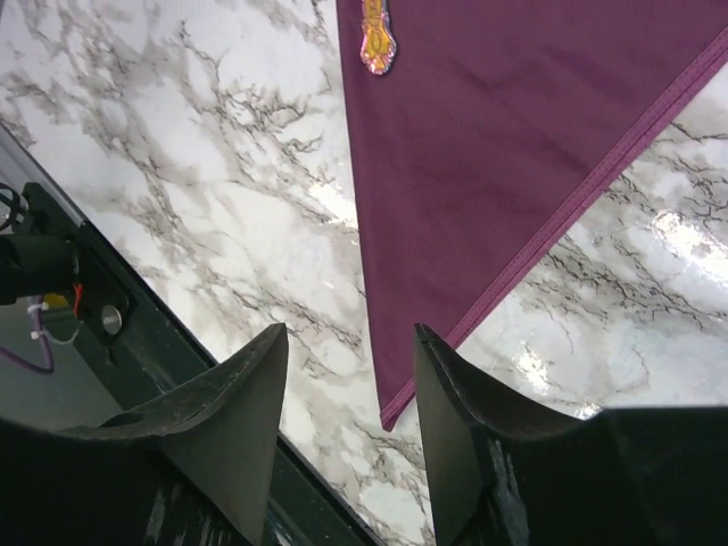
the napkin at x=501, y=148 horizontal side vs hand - Right
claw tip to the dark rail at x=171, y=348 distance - 33.7 cm
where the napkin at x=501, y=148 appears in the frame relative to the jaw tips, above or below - Above
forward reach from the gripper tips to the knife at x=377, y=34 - 23.5 cm
